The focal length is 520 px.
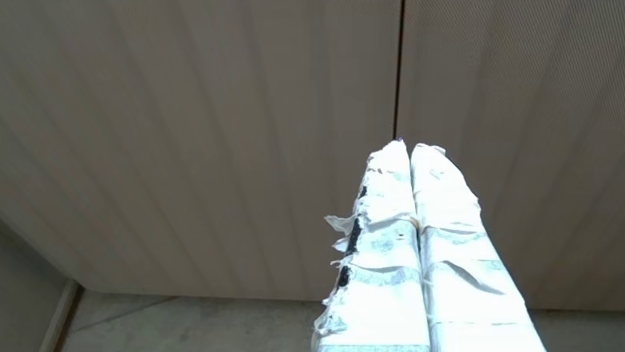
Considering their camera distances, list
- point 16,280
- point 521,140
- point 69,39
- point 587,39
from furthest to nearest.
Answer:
point 16,280 > point 521,140 > point 69,39 > point 587,39

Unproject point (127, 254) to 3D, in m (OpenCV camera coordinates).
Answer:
(-0.222, 0.096, 0.652)

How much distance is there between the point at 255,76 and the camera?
0.38 meters

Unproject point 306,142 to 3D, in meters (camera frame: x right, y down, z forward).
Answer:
(-0.004, -0.027, 0.435)

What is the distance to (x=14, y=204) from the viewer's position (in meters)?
0.58

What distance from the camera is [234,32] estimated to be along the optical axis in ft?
1.14

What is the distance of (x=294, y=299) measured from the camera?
73.0 cm

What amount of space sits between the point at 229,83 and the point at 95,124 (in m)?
0.13

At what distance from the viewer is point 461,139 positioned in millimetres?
411

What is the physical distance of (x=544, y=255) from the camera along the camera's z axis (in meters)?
0.56

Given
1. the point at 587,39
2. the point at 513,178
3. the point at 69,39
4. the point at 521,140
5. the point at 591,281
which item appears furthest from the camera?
the point at 591,281

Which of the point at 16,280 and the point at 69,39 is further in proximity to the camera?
the point at 16,280

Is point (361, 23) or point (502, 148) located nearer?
point (361, 23)

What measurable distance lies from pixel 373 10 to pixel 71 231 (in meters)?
0.46

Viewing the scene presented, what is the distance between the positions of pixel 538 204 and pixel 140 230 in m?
0.42

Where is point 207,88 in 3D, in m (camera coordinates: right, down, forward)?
(-0.076, -0.064, 0.395)

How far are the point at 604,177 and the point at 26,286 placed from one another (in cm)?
70.8

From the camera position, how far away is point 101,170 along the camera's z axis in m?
0.50

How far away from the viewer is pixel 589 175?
17.14 inches

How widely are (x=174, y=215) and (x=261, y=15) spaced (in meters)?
0.29

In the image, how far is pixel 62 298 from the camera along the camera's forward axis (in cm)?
78.6

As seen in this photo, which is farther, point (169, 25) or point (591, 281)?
point (591, 281)

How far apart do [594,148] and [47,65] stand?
0.42 metres
